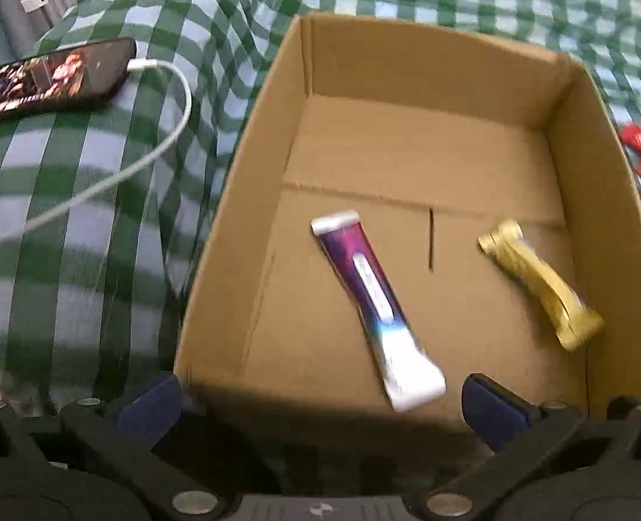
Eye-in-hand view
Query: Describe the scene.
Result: An open cardboard box sits on a green and white checked cloth, with a purple-and-white wrapped bar and a yellow wrapped bar inside. A phone with its screen on lies to the left, plugged into a white cable. Dark gripper jaws with blue pads are visible along the bottom edge.
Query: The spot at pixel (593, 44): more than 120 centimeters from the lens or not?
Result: No
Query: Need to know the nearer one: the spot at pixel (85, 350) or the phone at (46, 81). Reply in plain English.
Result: The spot at pixel (85, 350), by the look of it.
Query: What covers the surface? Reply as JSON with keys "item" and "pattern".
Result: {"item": "cloth", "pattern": "checked"}
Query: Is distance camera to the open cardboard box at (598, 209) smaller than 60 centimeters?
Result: Yes
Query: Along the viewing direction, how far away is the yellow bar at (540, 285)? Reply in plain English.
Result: Roughly 29.6 centimeters from the viewpoint.
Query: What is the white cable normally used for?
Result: Charging a device
